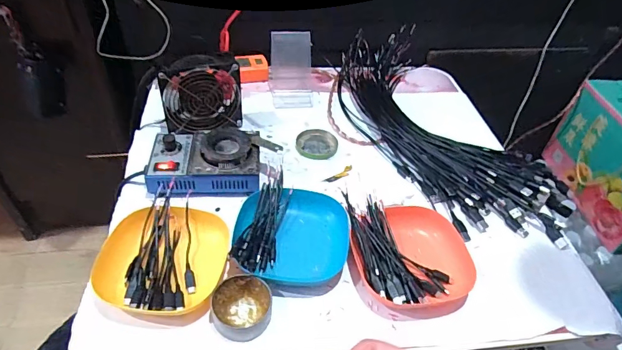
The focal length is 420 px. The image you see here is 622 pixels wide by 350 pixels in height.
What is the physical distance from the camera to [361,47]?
82.5 cm

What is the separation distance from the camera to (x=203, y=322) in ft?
1.48

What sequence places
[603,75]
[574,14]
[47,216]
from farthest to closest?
[47,216] > [603,75] > [574,14]

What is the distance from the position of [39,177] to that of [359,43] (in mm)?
815

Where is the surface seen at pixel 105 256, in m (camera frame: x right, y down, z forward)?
(-0.232, 0.092, 0.474)

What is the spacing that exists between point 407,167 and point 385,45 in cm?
30.6

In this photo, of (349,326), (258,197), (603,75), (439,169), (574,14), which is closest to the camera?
(349,326)

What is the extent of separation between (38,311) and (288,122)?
2.599 feet

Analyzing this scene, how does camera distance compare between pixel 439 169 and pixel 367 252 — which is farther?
pixel 439 169

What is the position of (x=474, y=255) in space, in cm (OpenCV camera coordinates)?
(21.1, 10.4, 54.2)

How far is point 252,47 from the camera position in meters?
0.79

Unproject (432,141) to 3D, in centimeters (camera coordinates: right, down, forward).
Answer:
(19.6, -5.4, 67.5)

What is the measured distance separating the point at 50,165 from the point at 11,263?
0.26 m

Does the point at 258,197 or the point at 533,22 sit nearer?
the point at 258,197

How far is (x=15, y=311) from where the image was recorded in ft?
3.22

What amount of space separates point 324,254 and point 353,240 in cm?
4.3

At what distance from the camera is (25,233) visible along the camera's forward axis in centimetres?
110.3

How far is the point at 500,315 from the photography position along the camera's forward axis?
485mm

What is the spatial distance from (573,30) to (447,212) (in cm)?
56.4

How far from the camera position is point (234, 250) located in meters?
0.47

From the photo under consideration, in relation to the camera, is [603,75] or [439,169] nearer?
[439,169]

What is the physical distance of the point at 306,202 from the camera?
563 millimetres

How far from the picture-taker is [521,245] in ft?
1.83
